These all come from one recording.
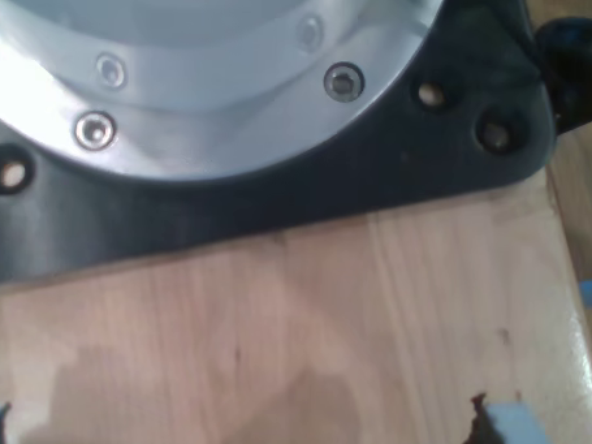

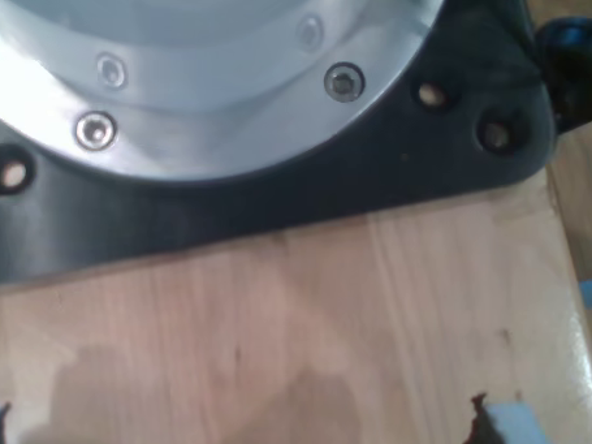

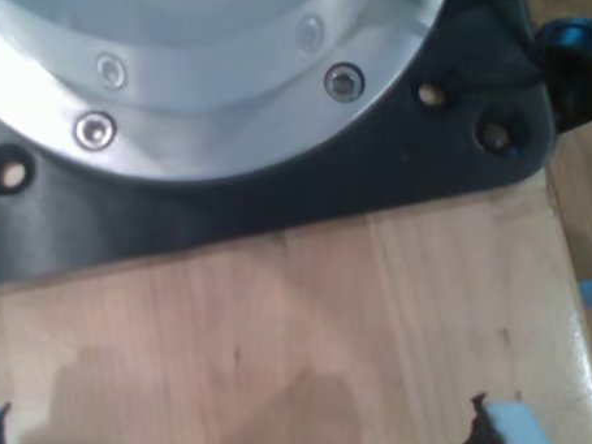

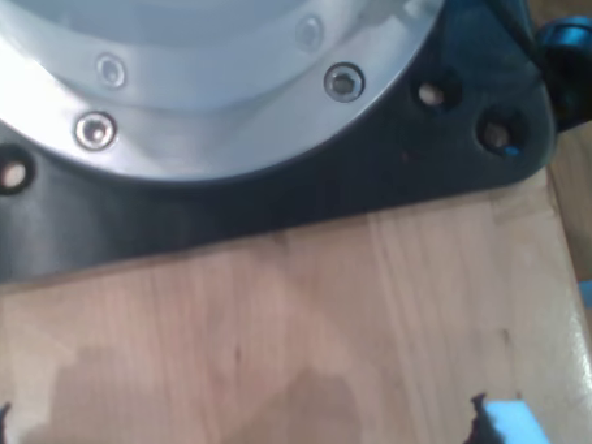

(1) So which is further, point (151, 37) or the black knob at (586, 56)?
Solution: the black knob at (586, 56)
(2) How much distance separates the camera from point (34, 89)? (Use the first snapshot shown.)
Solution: approximately 16.2 cm
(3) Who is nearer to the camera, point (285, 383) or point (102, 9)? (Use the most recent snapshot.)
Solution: point (102, 9)
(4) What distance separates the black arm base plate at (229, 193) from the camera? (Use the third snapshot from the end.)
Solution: approximately 16.5 cm
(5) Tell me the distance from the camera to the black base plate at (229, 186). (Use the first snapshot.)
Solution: approximately 16.5 cm
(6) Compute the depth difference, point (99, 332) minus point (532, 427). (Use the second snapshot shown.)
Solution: approximately 6.0 cm
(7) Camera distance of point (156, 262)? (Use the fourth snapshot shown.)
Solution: approximately 17.8 cm
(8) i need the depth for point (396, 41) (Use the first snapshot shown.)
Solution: approximately 16.3 cm
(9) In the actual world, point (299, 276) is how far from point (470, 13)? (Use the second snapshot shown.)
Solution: approximately 6.7 cm
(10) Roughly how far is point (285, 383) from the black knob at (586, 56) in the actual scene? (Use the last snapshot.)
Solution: approximately 9.8 cm
